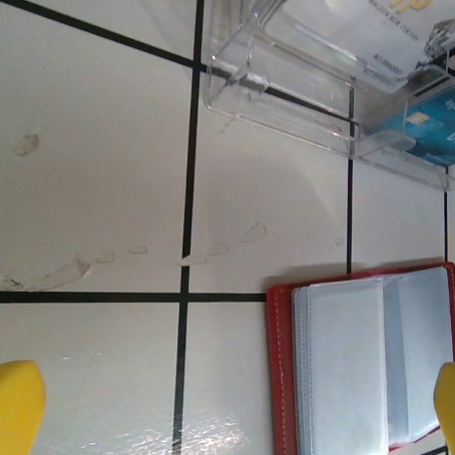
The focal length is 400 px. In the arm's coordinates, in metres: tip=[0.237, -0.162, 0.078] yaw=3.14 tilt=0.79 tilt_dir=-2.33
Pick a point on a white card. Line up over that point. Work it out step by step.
White card: at (395, 29)
Spot straight below the gripper: (133, 339)
Offset right in the image ≈ 0.091 m
Offset up in the image ≈ 0.128 m
Image right, in the arm's axes = (cos(yaw), sin(yaw)) = (cos(3.14), sin(3.14)) = (-1.000, 0.002)
Image up, in the arm's axes = (-sin(yaw), cos(yaw)) = (-0.002, -1.000)
Move = offset right × image right + offset up × image up = 0.091 × (-1.000, 0.002) + 0.128 × (-0.002, -1.000) = (-0.091, -0.128) m
New position = tip + move = (0.237, -0.162) + (-0.091, -0.128) = (0.146, -0.290) m
Distance to move = √((-0.091)² + (-0.128)²) = 0.157 m
Lined up already (within 0.02 m)? 0.157 ≥ 0.02, so no
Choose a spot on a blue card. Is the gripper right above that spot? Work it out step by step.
Blue card: at (445, 119)
Spot straight below the gripper: (133, 339)
Offset right in the image ≈ 0.155 m
Offset up in the image ≈ 0.106 m
Image right, in the arm's axes = (cos(yaw), sin(yaw)) = (cos(3.14), sin(3.14)) = (-1.000, 0.002)
Image up, in the arm's axes = (-sin(yaw), cos(yaw)) = (-0.002, -1.000)
Move = offset right × image right + offset up × image up = 0.155 × (-1.000, 0.002) + 0.106 × (-0.002, -1.000) = (-0.155, -0.106) m
New position = tip + move = (0.237, -0.162) + (-0.155, -0.106) = (0.082, -0.268) m
Distance to move = √((-0.155)² + (-0.106)²) = 0.188 m
Lined up (within 0.02 m)? 0.188 ≥ 0.02, so no
